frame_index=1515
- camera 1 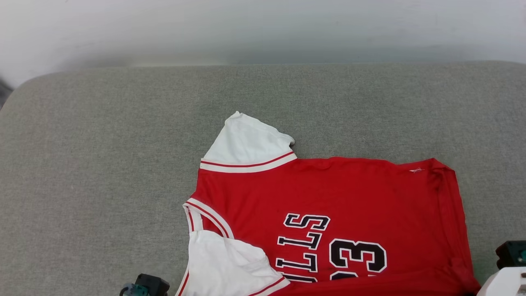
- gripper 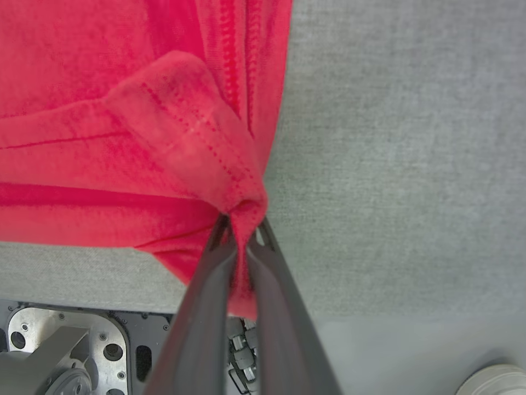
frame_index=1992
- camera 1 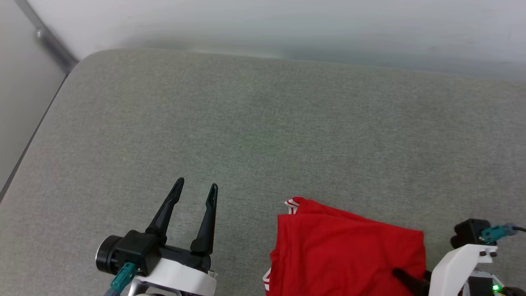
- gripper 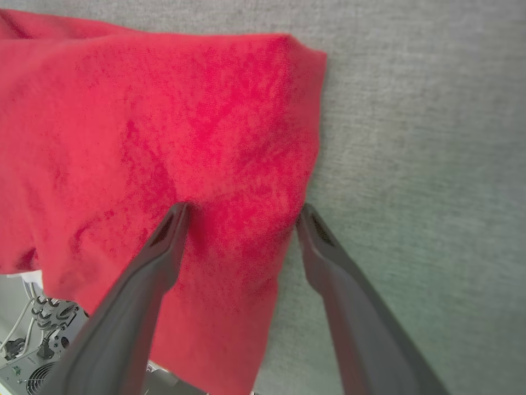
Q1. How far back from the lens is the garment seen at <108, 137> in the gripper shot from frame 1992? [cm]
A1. 10.9

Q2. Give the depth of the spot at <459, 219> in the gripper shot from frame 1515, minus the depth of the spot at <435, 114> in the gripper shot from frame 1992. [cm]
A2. 2.3

